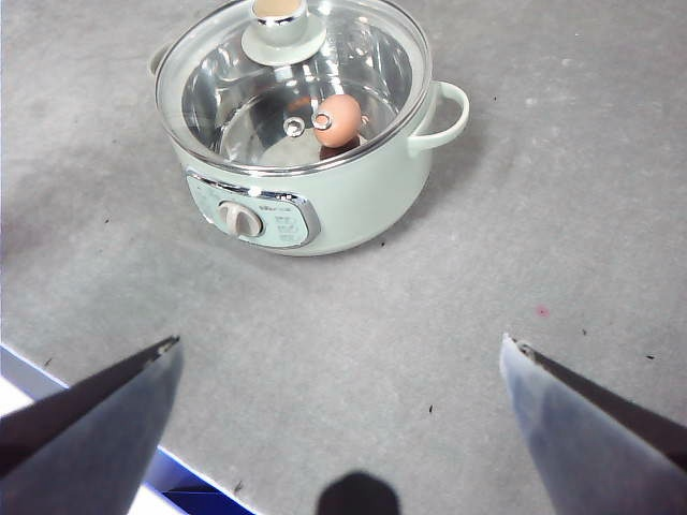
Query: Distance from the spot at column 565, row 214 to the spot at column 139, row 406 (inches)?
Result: Roughly 18.0 in in a straight line.
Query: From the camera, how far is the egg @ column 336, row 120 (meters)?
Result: Depth: 0.427 m.
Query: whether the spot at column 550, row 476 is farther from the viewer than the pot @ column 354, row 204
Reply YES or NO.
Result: NO.
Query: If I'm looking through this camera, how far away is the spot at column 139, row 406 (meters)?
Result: About 0.104 m from the camera.
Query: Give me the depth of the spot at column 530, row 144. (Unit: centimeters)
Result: Depth: 52.6 cm.
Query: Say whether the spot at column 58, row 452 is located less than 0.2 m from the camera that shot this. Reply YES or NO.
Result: YES.
